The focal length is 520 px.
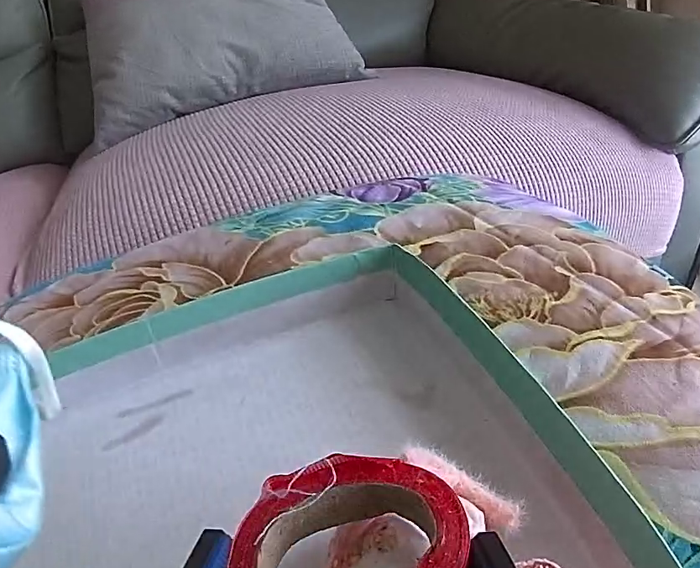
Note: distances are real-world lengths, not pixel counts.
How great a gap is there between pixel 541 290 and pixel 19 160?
886 millimetres

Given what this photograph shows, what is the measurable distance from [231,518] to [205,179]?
363 millimetres

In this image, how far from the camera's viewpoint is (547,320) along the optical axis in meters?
0.228

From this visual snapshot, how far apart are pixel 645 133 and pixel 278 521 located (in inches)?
27.38

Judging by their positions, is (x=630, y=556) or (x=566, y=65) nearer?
(x=630, y=556)

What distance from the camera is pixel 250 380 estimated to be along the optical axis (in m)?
0.218

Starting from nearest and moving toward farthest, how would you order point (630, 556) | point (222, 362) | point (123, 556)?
1. point (630, 556)
2. point (123, 556)
3. point (222, 362)

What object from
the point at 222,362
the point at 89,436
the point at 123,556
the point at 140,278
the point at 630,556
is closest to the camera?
the point at 630,556

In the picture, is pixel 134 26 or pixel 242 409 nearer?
pixel 242 409

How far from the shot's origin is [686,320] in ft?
0.729

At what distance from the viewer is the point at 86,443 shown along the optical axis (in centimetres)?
19.5

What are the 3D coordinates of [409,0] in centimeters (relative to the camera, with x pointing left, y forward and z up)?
(-11.9, 95.5, 59.9)

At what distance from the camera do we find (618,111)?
0.629 metres

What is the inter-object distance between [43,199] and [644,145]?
82.1 cm

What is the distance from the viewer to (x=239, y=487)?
0.564 ft

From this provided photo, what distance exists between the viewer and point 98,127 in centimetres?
65.4

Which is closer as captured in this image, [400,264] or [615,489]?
[615,489]

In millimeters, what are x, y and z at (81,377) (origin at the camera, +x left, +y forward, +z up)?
(123, 211, -37)

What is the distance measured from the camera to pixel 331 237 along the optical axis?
32.7 centimetres

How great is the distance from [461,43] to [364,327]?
2.780 ft

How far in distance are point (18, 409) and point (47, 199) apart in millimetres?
668

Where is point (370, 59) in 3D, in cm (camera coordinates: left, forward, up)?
(-4.0, 93.9, 44.0)

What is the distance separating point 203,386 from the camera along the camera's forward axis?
218 mm
